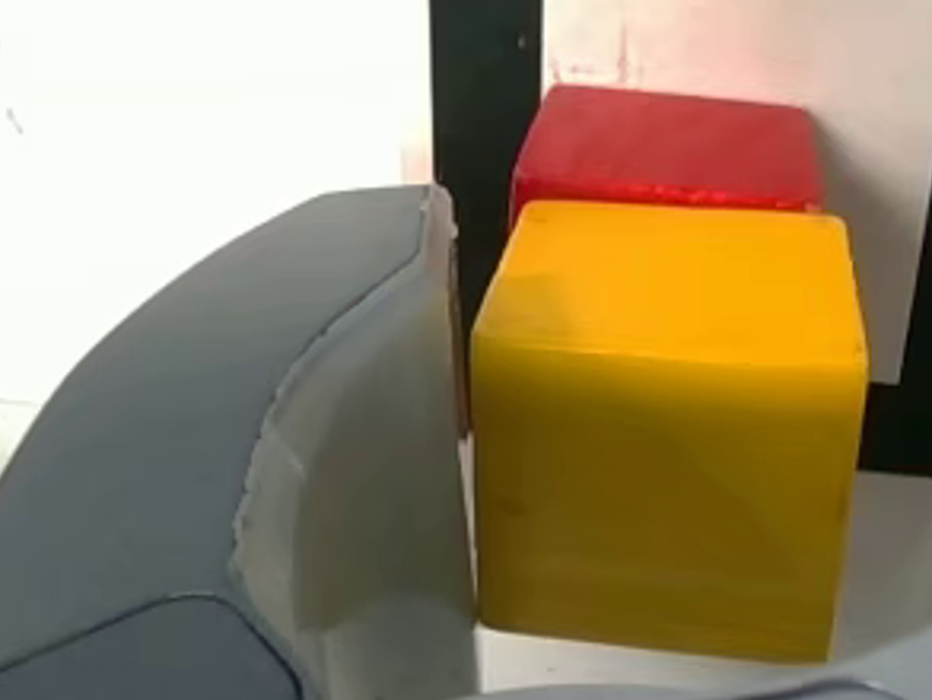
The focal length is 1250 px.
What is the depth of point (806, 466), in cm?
12.1
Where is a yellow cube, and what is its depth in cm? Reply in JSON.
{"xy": [666, 456], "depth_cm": 12.4}
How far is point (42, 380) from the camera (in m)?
0.249
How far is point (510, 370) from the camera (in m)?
0.125
